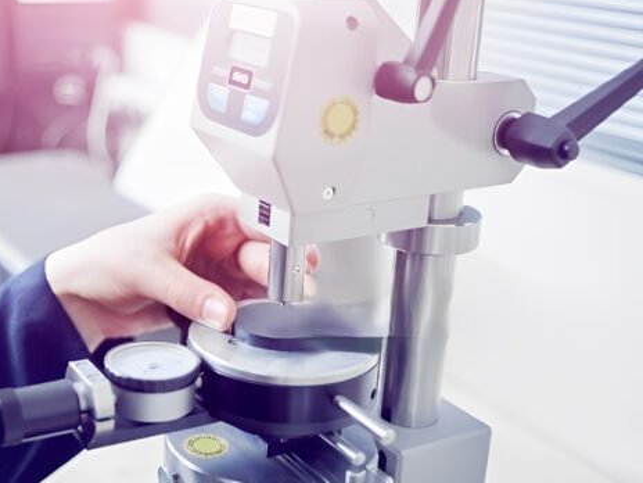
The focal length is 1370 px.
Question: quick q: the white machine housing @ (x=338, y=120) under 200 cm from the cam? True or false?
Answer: true

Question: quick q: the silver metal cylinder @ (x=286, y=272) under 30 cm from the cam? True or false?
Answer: false

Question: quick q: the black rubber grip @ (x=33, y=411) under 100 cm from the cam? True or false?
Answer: true

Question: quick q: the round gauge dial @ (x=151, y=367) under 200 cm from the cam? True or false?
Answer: true

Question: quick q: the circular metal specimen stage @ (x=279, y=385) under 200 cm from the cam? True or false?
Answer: true

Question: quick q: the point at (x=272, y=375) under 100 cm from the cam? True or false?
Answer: true

